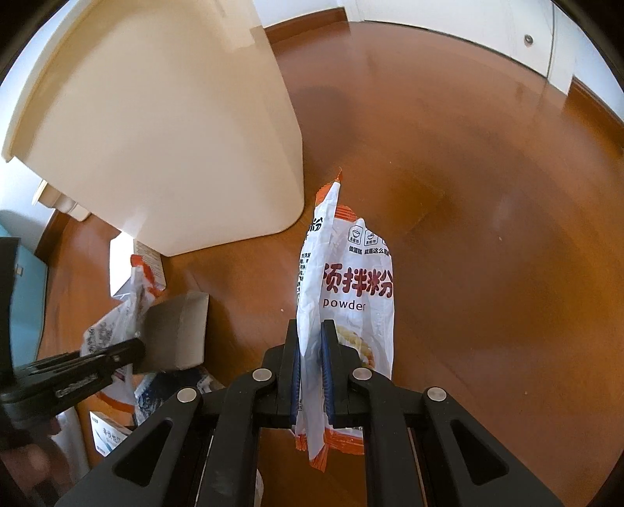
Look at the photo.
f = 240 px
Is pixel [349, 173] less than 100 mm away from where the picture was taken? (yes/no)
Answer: No.
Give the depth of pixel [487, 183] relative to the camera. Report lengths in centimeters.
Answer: 19.7 cm.
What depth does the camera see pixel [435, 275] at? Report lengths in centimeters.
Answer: 18.1 cm.
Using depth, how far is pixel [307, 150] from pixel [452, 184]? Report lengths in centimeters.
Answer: 17.4 cm.
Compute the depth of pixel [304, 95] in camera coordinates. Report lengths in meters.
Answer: 0.338 m.
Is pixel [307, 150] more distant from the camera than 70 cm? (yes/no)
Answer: No.
